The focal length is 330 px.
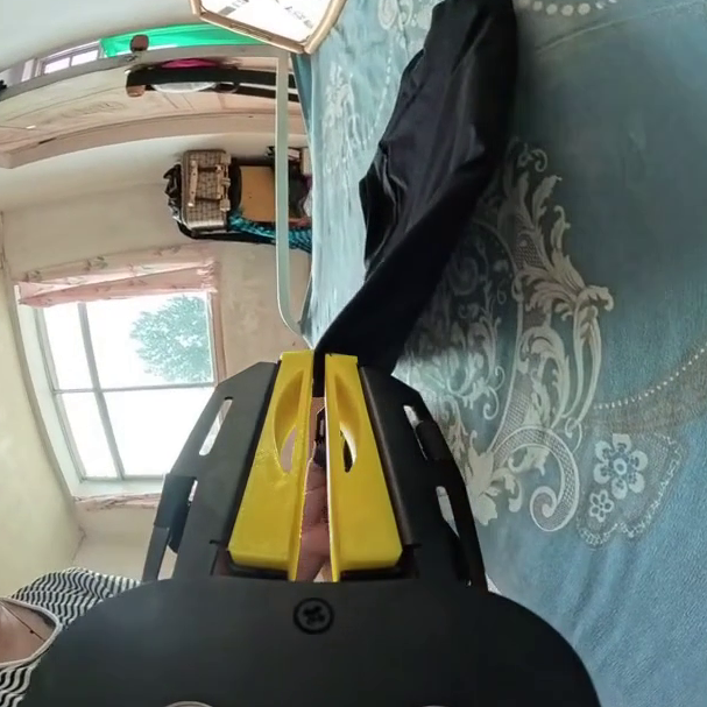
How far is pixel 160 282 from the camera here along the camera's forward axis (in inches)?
120.86

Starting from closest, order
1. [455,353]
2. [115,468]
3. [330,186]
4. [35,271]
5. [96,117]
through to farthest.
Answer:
[455,353]
[330,186]
[96,117]
[35,271]
[115,468]

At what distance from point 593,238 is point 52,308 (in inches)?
189.90

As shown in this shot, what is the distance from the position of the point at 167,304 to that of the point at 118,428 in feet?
6.510

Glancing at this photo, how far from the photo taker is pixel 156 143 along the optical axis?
1806mm

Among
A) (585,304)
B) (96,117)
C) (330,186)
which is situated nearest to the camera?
(585,304)

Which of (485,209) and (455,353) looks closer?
(485,209)

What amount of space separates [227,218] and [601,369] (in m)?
2.732

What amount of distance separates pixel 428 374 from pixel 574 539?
26.8 centimetres

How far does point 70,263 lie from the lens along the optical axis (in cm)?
265.0

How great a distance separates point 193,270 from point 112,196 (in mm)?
1259

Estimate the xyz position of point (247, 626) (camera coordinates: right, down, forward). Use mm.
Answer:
(-16, 44, 40)

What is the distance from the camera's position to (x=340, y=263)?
0.792m

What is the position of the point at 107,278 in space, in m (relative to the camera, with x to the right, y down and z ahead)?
(-2.667, -0.848, 2.878)

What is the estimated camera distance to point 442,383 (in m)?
0.398

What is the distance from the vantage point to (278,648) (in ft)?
0.124

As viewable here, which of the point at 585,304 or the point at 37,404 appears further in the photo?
the point at 37,404

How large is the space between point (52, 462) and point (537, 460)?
539.7cm

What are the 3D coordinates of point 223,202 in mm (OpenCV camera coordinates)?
(-982, -1180, 2234)

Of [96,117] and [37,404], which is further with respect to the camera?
[37,404]

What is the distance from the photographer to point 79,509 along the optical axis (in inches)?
132.42

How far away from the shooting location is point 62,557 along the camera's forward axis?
2.797m

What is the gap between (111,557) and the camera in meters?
3.223
